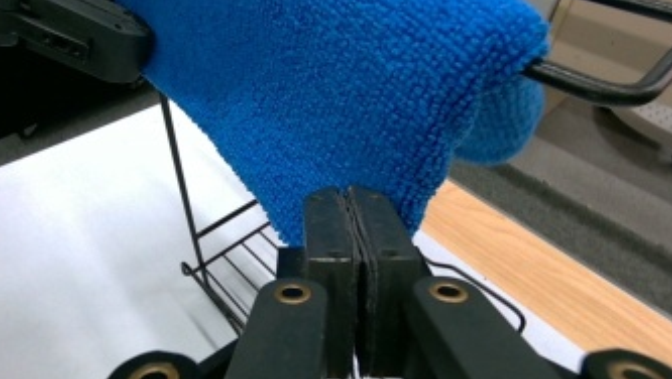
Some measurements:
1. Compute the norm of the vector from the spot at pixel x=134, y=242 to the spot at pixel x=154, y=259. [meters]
About 0.028m.
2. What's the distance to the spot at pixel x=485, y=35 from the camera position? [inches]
About 4.0in.
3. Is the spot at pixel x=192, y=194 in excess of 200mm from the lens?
Yes.
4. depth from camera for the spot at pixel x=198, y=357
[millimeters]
About 308mm.
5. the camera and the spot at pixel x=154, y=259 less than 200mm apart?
No.
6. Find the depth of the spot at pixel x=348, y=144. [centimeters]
About 11.5cm.
